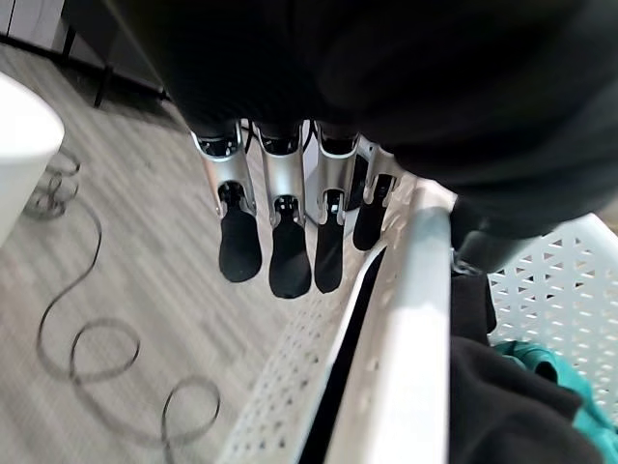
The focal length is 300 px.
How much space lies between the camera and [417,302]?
0.276ft

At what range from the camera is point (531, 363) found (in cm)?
23.5

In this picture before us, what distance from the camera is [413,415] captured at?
6.5 centimetres

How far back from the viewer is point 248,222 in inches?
4.79

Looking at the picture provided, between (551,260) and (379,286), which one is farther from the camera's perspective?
(551,260)

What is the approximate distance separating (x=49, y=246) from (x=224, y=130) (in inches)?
39.65

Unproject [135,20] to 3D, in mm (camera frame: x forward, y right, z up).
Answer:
(56, -34, 42)

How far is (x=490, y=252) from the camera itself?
9.2cm

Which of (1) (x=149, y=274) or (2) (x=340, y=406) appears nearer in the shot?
(2) (x=340, y=406)

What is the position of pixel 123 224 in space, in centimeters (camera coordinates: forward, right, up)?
(103.8, -66.3, 8.3)

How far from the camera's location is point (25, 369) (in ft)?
1.939

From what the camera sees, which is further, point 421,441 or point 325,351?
point 325,351

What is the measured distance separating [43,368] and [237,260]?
2.489 feet

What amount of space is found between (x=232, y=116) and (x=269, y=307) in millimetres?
1181

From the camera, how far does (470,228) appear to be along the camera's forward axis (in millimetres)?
94

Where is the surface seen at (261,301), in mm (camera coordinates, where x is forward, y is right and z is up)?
(1210, -221, -211)

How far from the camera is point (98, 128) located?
1365 mm

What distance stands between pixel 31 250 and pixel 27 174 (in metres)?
0.356

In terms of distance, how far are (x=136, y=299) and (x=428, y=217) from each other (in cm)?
95.3

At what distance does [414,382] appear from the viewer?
0.070 m

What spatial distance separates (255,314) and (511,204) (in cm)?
112.9

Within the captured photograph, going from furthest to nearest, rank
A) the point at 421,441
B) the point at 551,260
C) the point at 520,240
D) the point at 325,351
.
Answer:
the point at 551,260 > the point at 325,351 > the point at 520,240 > the point at 421,441

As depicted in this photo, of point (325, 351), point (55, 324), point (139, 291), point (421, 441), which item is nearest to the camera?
point (421, 441)
